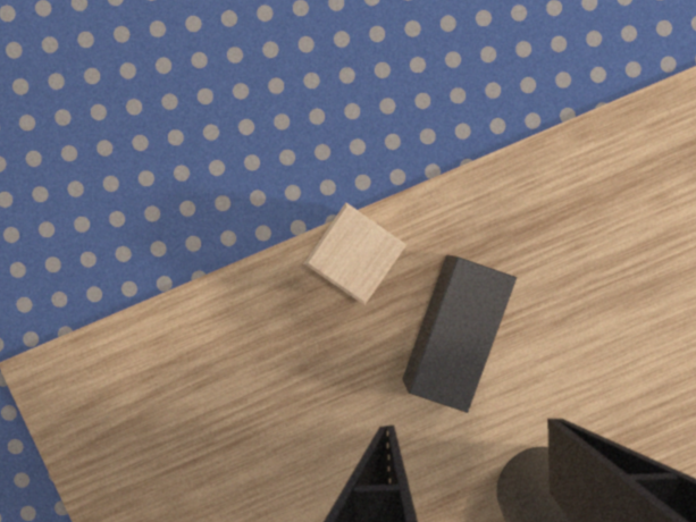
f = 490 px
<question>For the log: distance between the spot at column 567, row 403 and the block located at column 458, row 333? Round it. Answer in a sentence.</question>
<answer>The actual distance between the spot at column 567, row 403 and the block located at column 458, row 333 is close to 8cm.</answer>
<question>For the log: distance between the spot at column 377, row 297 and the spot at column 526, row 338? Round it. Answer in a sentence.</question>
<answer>The actual distance between the spot at column 377, row 297 and the spot at column 526, row 338 is close to 8cm.</answer>
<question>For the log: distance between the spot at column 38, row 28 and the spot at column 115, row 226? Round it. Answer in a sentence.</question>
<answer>The actual distance between the spot at column 38, row 28 and the spot at column 115, row 226 is close to 10cm.</answer>
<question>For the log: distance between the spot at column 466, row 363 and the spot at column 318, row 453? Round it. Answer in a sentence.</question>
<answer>The actual distance between the spot at column 466, row 363 and the spot at column 318, row 453 is close to 9cm.</answer>
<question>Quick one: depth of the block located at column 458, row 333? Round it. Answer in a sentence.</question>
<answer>The range from the camera to the block located at column 458, row 333 is 22cm.</answer>
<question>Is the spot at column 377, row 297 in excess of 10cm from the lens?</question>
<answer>yes</answer>
